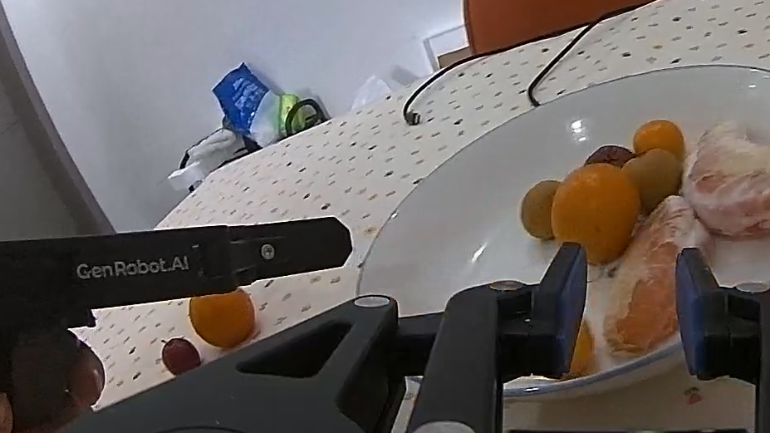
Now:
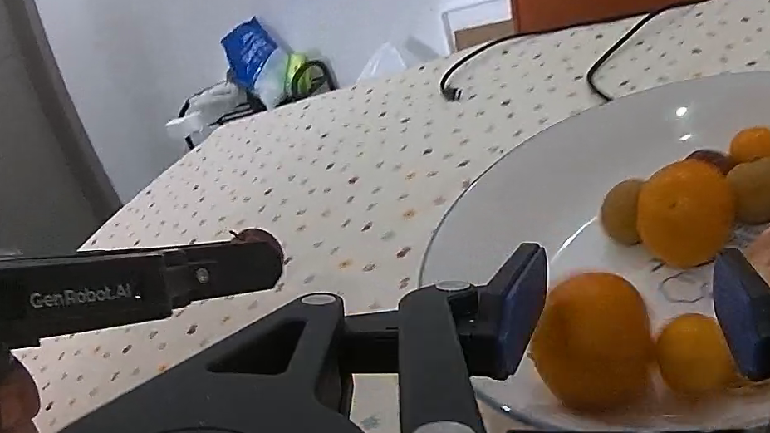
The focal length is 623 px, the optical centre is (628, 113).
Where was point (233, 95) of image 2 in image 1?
[231, 142]
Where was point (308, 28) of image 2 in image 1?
[295, 70]
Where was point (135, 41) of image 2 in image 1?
[130, 99]
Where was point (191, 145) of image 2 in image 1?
[190, 192]
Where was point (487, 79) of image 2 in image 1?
[444, 102]
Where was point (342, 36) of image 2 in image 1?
[328, 73]
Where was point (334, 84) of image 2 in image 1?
[326, 120]
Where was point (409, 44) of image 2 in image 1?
[395, 74]
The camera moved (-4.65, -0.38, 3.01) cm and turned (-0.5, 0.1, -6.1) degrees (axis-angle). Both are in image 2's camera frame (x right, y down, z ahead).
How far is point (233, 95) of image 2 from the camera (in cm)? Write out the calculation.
Same point in image 1: (231, 142)
Lens distortion: too large to triangulate
Depth by eye ~ 185.9 cm
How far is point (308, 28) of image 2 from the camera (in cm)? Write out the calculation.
Same point in image 1: (295, 70)
Lens distortion: too large to triangulate
Depth by eye ~ 191.7 cm
